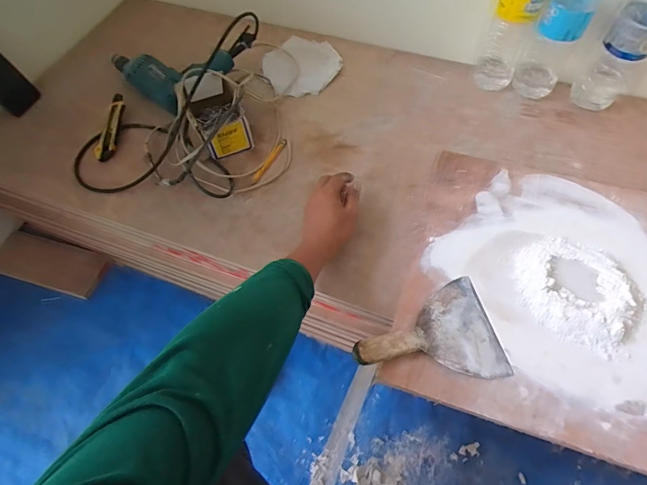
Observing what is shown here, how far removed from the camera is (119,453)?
261mm

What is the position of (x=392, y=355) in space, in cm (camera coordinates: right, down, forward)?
(9.0, 14.8, 50.7)

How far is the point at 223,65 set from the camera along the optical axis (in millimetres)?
719

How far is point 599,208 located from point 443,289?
297mm

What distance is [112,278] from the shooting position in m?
0.85

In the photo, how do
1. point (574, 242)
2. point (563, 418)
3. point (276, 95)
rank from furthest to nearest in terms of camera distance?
point (276, 95)
point (574, 242)
point (563, 418)

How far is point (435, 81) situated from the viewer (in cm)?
79.8

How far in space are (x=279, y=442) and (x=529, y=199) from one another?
1.952 feet

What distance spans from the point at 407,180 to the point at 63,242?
82.7cm

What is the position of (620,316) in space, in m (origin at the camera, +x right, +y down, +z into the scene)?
(0.391, 0.097, 0.512)

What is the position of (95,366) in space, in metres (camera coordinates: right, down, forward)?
(-0.485, 0.265, 0.830)

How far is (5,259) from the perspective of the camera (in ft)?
2.93

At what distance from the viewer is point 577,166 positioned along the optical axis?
67.0 centimetres

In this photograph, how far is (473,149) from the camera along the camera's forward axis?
27.83 inches

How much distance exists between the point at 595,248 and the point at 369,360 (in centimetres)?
38.3

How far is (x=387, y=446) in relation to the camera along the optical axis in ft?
2.23

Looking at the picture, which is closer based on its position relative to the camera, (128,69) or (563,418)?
(563,418)

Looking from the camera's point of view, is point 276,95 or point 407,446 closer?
point 407,446

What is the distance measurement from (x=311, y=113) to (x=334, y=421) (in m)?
0.58

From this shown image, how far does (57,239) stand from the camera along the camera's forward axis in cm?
93.5

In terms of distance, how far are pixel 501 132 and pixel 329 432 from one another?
640 millimetres

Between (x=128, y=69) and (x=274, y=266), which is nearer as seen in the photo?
(x=274, y=266)

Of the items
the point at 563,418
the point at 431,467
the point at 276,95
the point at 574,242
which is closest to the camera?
the point at 563,418
